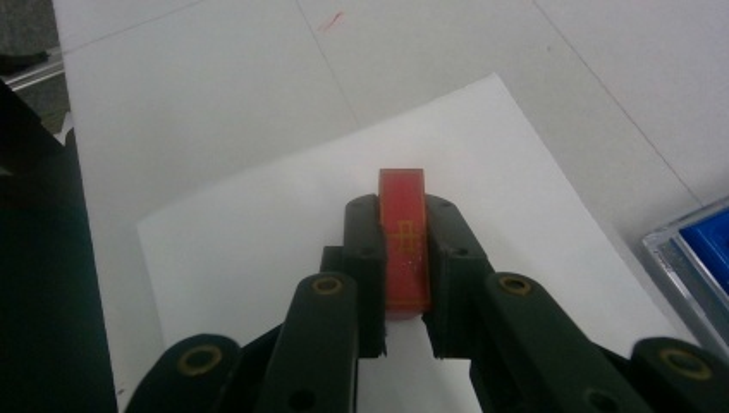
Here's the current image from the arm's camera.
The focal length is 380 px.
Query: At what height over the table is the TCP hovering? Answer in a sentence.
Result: The tool tip's height over the table is 1.6 cm.
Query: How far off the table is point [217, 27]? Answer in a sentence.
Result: Relative to the table, the height of point [217, 27] is 0.0 cm.
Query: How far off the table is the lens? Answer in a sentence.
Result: The lens's height over the table is 12.5 cm.
